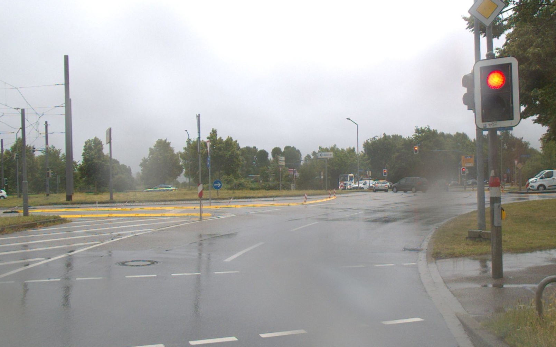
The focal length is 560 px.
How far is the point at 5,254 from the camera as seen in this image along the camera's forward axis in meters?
11.2

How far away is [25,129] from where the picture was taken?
18824 millimetres

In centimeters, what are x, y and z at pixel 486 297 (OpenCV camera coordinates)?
(270, 152, 711)

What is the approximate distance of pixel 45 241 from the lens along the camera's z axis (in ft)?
44.3

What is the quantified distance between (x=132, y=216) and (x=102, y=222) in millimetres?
2527

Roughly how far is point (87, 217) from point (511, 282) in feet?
56.4

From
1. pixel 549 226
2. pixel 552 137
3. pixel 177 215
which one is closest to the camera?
pixel 549 226

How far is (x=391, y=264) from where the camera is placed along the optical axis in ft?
33.3

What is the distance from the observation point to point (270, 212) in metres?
23.3

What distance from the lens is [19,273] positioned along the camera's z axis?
8.95 m

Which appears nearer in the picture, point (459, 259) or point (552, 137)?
point (459, 259)

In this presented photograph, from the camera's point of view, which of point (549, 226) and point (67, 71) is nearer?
point (549, 226)

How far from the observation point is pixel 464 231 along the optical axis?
14257 millimetres

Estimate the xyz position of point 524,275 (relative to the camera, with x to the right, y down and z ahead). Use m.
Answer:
(3.83, 1.51, 8.54)

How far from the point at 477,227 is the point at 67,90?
27.6 metres

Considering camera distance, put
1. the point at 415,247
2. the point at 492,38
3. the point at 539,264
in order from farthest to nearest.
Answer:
the point at 415,247
the point at 539,264
the point at 492,38

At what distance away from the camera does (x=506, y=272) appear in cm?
876

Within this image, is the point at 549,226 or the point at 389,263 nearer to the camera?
the point at 389,263

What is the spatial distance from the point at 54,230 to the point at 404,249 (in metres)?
10.2

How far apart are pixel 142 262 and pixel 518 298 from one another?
6.23 m

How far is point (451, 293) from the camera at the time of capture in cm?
746

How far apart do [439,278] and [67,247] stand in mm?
7858

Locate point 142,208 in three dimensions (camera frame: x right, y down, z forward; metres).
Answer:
(-6.32, 1.58, 26.33)
